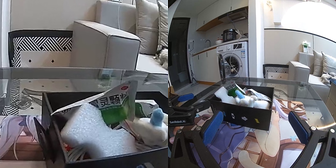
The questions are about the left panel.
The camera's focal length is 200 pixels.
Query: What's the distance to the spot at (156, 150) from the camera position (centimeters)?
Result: The camera is 15.8 cm from the spot at (156, 150).
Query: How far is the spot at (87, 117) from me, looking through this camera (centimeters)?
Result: I'd estimate 16.6 cm.
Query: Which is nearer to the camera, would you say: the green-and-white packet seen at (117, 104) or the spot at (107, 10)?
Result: The green-and-white packet seen at (117, 104) is closer to the camera.
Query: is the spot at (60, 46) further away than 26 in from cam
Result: Yes
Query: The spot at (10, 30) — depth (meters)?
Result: Roughly 1.504 m from the viewpoint.
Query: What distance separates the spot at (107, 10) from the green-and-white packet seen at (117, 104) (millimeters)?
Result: Close to 1461 mm.
